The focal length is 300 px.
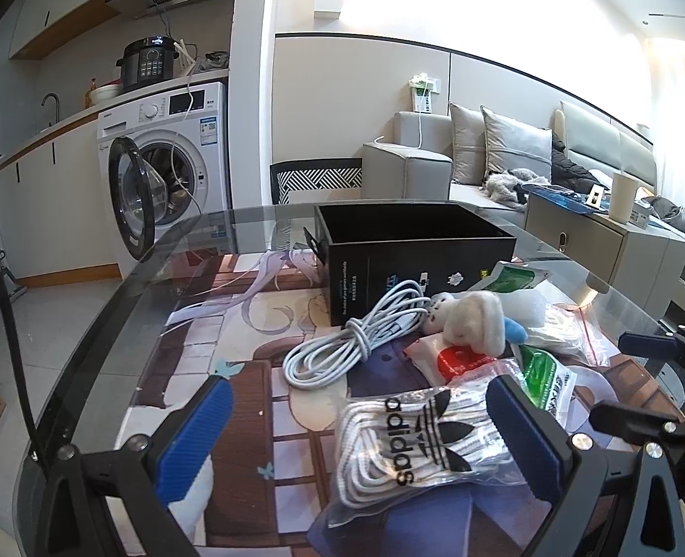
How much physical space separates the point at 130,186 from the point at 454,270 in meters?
1.30

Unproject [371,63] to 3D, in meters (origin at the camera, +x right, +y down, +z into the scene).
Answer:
(0.143, -1.235, 1.407)

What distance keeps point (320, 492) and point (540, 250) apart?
49.2 cm

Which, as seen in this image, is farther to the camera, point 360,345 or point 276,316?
point 276,316

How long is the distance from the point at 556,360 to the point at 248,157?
47.32 inches

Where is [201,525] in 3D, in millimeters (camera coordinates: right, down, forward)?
(-75, 123, 102)

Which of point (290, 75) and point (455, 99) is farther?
point (455, 99)

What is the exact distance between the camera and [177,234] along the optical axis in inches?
19.31

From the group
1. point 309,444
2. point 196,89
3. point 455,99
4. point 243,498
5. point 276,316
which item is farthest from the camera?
point 455,99

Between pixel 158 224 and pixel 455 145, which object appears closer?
pixel 158 224

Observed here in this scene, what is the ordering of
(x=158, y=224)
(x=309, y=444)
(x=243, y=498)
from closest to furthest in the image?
(x=243, y=498), (x=309, y=444), (x=158, y=224)

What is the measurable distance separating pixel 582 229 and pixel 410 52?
4.723 ft

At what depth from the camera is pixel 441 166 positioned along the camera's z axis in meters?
0.97

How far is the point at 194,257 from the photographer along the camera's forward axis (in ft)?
1.29

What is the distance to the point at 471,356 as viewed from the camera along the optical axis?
179 millimetres

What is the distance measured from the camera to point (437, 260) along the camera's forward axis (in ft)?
0.80

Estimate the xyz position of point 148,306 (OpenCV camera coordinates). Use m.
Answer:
(-0.215, 0.029, 0.282)

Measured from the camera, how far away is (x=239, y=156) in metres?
1.09

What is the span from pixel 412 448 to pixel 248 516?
0.298ft

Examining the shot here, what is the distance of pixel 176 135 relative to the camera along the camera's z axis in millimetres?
964

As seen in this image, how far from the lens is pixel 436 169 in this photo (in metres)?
0.98

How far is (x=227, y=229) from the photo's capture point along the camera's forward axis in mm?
502

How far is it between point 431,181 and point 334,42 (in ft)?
3.65
